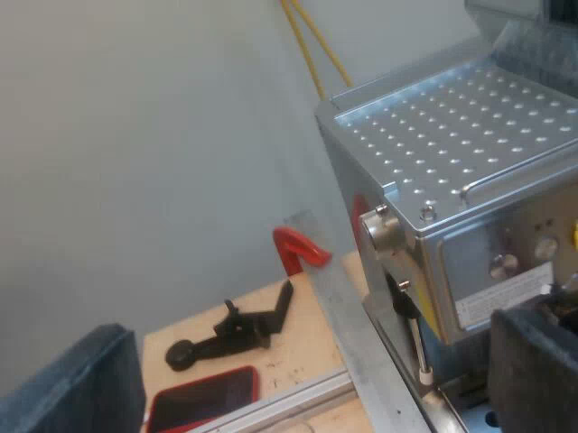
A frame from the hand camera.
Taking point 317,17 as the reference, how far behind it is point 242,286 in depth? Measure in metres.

~0.217 m

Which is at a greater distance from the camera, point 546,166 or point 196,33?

point 196,33

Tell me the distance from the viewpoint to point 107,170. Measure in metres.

~0.901 m

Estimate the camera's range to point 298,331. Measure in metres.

~0.772 m

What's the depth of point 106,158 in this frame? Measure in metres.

~0.891 m

